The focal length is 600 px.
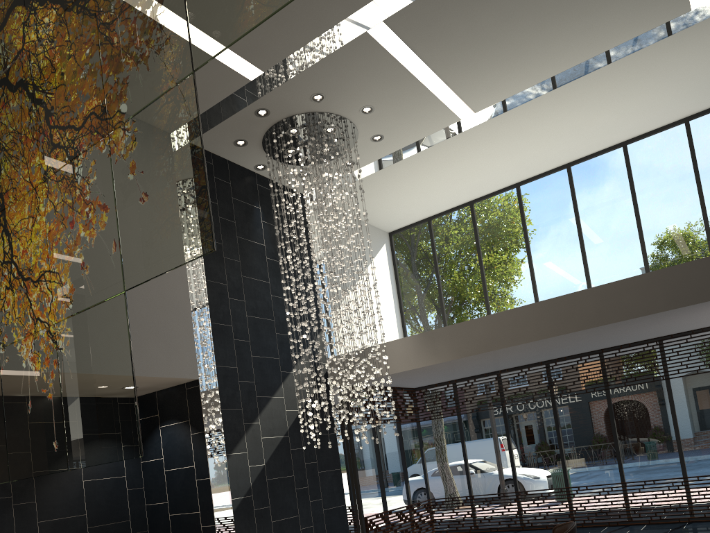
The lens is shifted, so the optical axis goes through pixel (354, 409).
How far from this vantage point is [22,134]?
2.42 meters

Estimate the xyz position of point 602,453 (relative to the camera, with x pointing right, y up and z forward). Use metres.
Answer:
(3.97, -0.69, 9.58)

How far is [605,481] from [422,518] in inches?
129

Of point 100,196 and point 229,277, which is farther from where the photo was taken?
point 229,277

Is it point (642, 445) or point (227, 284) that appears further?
point (642, 445)

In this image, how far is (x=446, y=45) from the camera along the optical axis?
6.58 m

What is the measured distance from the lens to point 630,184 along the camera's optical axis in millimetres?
9308

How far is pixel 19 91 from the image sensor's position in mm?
2432

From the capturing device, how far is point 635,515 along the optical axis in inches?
367

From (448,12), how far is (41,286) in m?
5.61

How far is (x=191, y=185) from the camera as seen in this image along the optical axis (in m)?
1.84

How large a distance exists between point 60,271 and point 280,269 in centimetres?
679

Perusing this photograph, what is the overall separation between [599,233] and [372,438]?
17.1 ft

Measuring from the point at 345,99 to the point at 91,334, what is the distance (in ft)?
20.7

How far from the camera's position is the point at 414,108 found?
25.3ft

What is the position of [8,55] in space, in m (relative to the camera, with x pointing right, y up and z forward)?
(-1.44, 1.47, 2.48)

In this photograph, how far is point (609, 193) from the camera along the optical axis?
9.50 meters

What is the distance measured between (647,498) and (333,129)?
7007 millimetres

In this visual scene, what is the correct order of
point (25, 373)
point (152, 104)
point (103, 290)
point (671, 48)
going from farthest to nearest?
point (671, 48) → point (25, 373) → point (103, 290) → point (152, 104)

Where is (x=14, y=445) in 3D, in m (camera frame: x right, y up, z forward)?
(-1.41, -0.15, 2.47)

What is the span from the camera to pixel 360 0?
577 cm

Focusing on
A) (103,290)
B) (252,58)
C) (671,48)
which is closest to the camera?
(103,290)

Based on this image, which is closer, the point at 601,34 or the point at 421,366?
the point at 601,34
